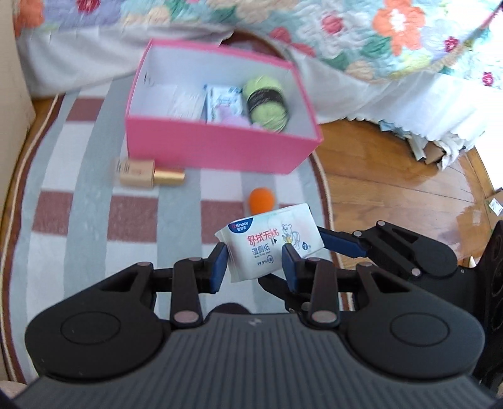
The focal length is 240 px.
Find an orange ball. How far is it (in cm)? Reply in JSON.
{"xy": [260, 199], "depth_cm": 35.4}
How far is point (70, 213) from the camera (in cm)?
26.0
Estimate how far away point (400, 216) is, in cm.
54.4
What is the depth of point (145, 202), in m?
0.314
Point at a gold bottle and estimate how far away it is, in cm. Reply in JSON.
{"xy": [151, 175], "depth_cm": 30.4}
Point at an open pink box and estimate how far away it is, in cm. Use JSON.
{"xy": [219, 147], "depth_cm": 32.9}
